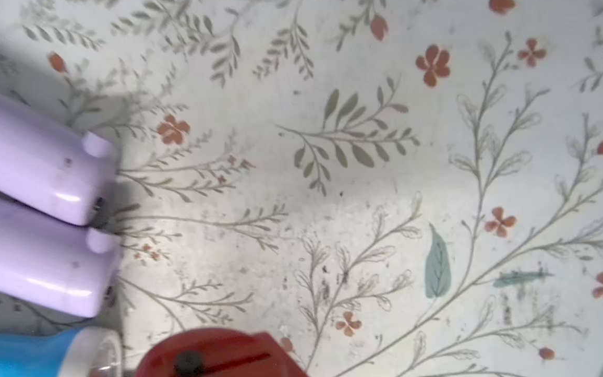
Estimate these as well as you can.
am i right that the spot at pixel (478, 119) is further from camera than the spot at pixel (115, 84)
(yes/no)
yes
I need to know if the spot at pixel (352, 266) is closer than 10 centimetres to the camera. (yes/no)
no
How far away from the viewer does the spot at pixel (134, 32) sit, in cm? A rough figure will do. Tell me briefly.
Estimated at 16 centimetres.
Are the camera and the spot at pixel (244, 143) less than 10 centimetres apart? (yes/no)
no
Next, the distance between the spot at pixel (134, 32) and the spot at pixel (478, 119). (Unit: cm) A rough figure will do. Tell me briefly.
approx 17 centimetres
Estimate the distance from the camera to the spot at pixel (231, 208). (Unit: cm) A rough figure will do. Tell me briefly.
Somewhere near 17 centimetres.
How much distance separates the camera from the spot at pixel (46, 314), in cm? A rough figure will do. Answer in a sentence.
It's 15 centimetres away.
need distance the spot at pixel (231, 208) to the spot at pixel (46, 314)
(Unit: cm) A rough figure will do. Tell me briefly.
Around 11 centimetres, point to point.
